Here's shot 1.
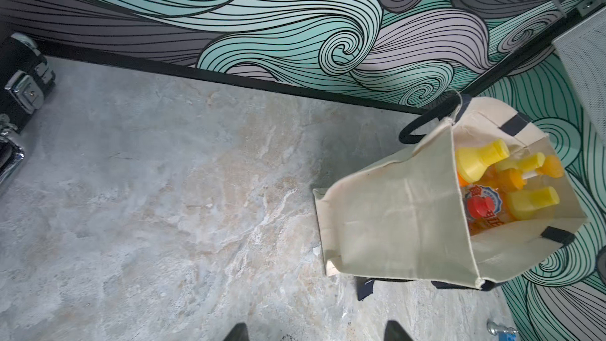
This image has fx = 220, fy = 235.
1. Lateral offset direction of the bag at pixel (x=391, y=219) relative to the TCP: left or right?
right
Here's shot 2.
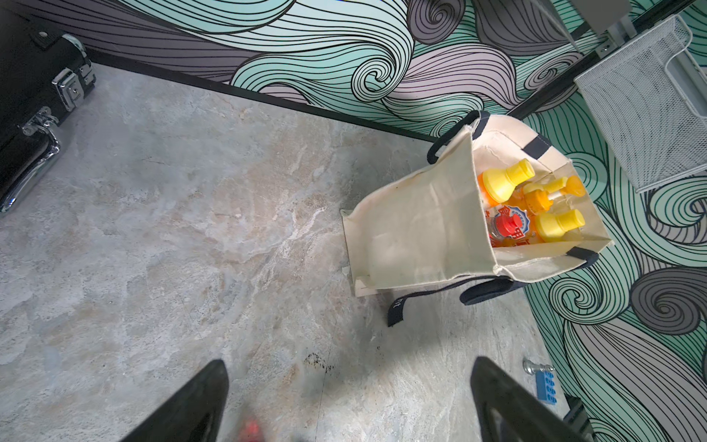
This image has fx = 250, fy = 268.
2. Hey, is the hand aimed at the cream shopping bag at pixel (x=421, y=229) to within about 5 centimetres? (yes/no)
no
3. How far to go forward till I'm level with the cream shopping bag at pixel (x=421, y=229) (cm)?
20.7 centimetres
